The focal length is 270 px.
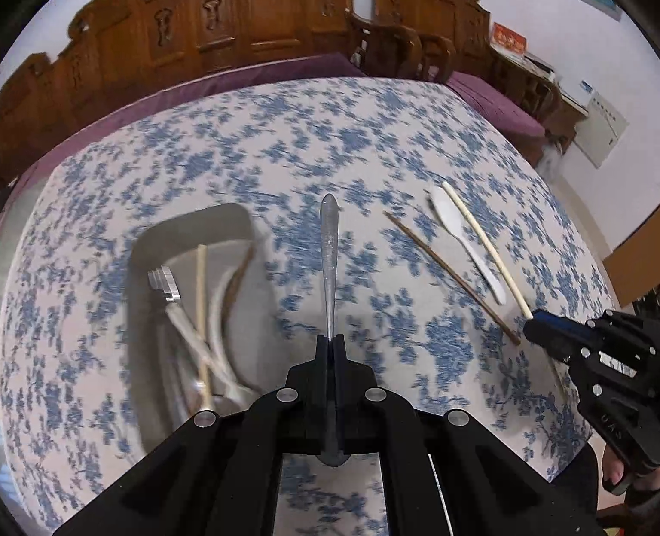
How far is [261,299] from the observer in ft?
0.762

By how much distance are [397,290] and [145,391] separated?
23.9 cm

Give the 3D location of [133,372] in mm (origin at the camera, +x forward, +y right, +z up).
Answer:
(146, -148, -77)

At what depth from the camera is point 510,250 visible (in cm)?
27.9

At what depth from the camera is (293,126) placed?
37.6 centimetres

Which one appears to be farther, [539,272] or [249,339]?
[539,272]

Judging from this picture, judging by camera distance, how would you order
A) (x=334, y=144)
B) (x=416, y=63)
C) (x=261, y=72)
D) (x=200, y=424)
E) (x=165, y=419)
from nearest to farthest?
(x=200, y=424), (x=165, y=419), (x=334, y=144), (x=416, y=63), (x=261, y=72)

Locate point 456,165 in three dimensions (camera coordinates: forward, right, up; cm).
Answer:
(35.3, 19.3, 15.9)

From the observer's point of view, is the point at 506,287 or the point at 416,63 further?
the point at 416,63

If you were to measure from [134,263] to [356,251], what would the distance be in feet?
0.711

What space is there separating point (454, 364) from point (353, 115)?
0.407m

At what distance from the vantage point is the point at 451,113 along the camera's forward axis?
17.86 inches

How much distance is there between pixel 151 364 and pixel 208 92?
0.904 meters

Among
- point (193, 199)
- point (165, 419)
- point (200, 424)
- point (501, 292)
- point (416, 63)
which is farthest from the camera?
point (416, 63)

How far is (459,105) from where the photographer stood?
48.8cm

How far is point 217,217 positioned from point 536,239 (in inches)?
16.00

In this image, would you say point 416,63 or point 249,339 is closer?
point 249,339

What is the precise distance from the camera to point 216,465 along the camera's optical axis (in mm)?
53

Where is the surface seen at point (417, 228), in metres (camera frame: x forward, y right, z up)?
(0.283, 0.097, 0.044)

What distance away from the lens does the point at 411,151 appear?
35.7cm

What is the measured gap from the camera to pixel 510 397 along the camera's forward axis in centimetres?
19.3

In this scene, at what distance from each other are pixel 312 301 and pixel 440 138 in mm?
360

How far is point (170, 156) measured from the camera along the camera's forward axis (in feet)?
1.108
